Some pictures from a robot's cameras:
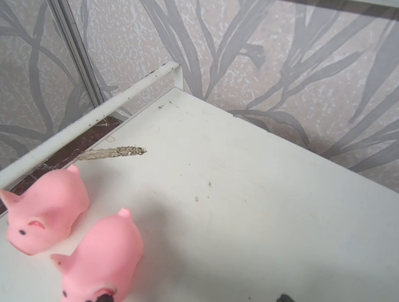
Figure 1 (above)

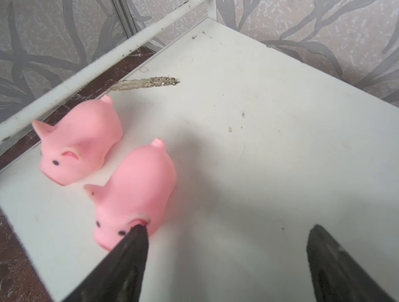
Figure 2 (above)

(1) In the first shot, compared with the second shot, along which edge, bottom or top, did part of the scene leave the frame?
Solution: bottom
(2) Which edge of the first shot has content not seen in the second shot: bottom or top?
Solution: top
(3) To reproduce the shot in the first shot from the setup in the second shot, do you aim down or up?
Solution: up
